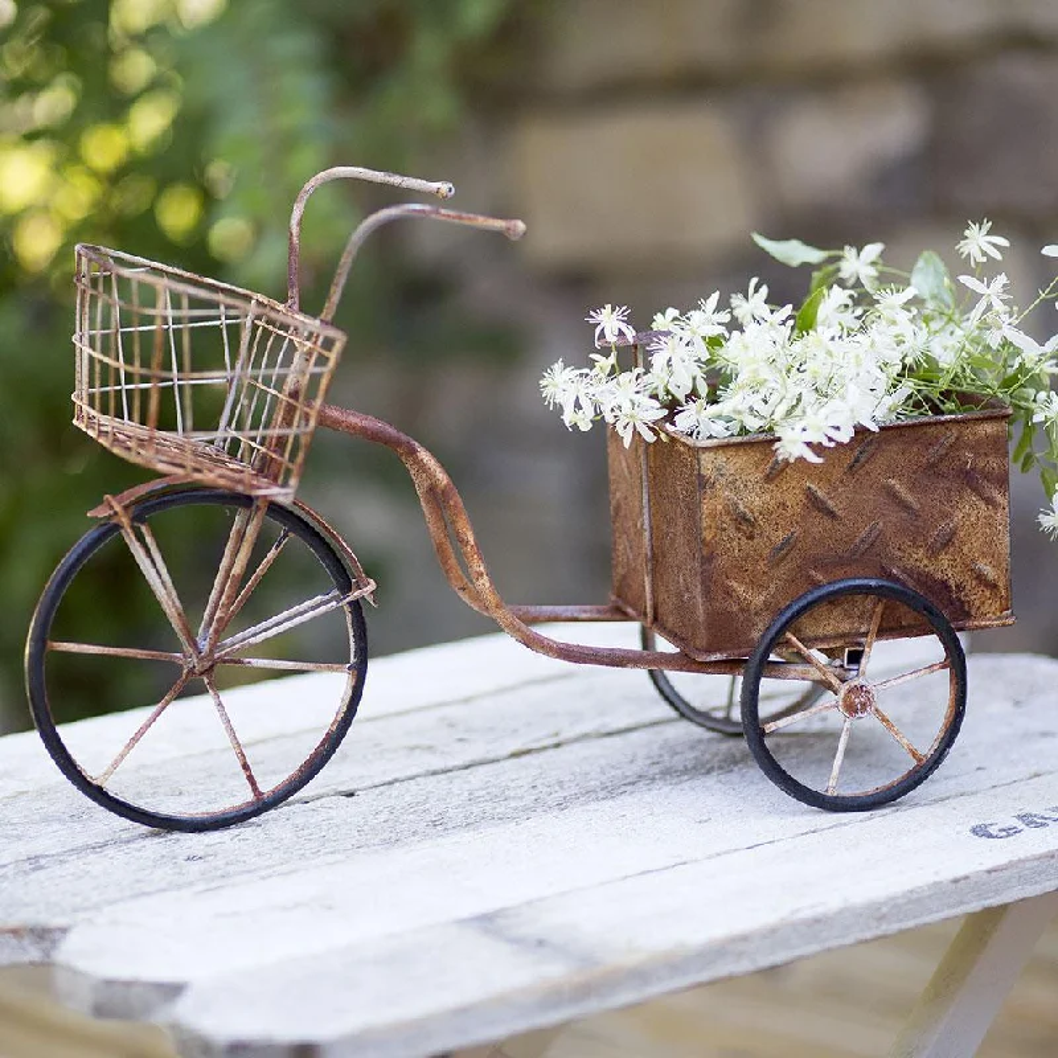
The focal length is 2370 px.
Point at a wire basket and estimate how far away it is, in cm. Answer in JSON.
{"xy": [197, 374], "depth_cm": 94.3}
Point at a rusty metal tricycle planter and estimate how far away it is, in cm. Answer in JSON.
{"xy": [668, 519], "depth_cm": 102.5}
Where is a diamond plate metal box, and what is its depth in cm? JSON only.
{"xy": [811, 530], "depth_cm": 100.5}
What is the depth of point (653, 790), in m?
1.03
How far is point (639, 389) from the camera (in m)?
1.01
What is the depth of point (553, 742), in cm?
110.6
